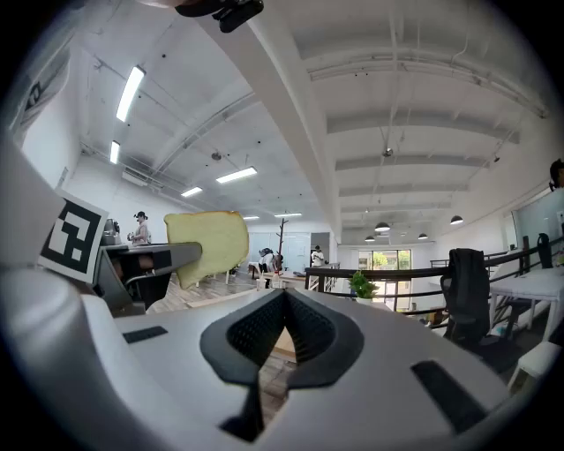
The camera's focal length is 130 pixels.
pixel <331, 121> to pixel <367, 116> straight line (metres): 0.75
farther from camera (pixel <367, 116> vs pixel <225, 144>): pixel <225, 144>
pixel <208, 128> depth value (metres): 2.24
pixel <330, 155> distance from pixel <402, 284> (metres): 8.54
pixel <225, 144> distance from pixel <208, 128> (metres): 0.78
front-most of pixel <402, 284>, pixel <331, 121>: pixel <331, 121>
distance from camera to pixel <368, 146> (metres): 2.69
